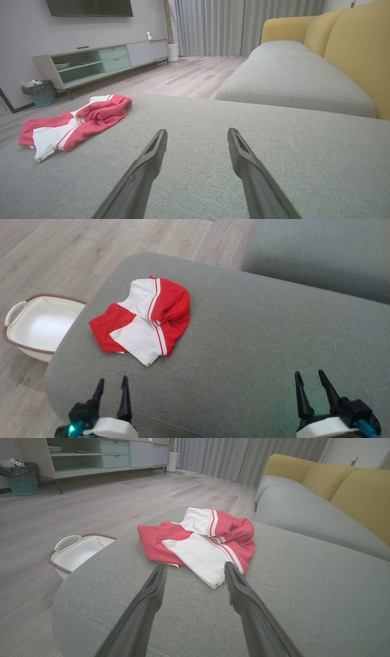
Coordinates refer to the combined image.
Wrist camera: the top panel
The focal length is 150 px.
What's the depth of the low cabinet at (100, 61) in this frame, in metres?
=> 1.91 m
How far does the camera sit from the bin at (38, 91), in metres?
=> 1.49 m
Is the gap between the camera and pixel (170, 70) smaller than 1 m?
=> no
